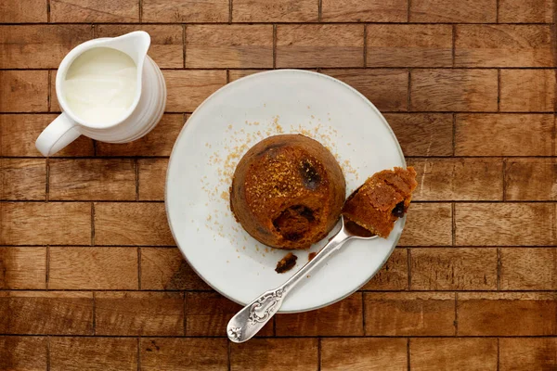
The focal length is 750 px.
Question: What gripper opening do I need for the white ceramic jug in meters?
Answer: 0.082

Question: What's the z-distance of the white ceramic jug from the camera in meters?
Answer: 0.557

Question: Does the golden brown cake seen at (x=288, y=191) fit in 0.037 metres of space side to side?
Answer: no

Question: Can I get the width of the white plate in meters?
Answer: 0.181

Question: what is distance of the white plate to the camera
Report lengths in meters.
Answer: 0.570

